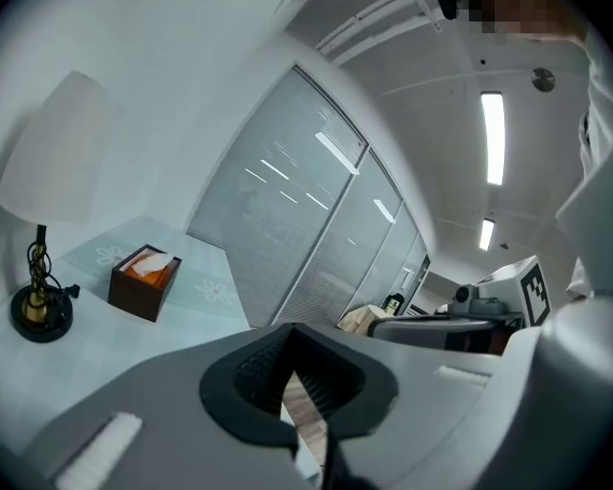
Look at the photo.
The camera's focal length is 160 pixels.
<question>How far from the point at (296, 127) is the point at (437, 202)? Answer in m. Format: JSON</question>
<answer>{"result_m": 3.14}</answer>
<question>How far from the point at (279, 308) is the point at (427, 207)? Answer in m. Format: JSON</question>
<answer>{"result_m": 3.30}</answer>
<question>How far from the point at (404, 256) is the point at (281, 118)? Answer in m. Format: JSON</question>
<answer>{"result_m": 2.85}</answer>
<question>Quick one: depth of the point at (437, 202)? Answer in m. Format: JSON</question>
<answer>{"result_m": 2.74}</answer>
<question>Could you estimate how far the point at (279, 308) is from the camera? Answer in m. Format: JSON</question>
<answer>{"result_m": 1.53}</answer>
